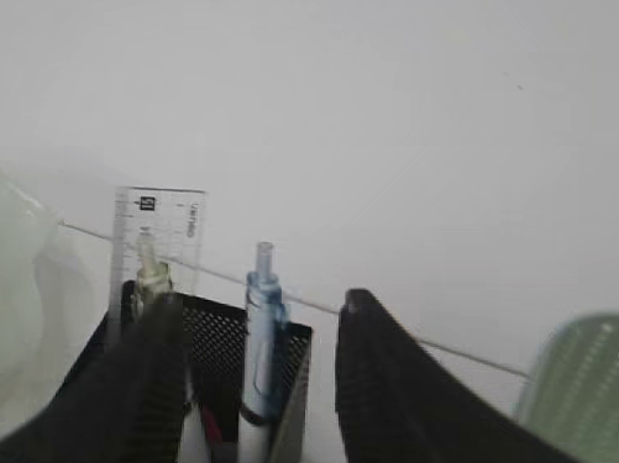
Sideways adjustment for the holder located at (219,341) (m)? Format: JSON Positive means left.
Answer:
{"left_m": 0.013}
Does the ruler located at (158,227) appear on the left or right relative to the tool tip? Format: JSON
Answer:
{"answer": "left"}
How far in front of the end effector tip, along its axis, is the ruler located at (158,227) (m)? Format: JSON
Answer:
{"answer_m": 0.081}
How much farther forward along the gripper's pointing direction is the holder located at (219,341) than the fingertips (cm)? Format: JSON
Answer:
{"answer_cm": 8.4}
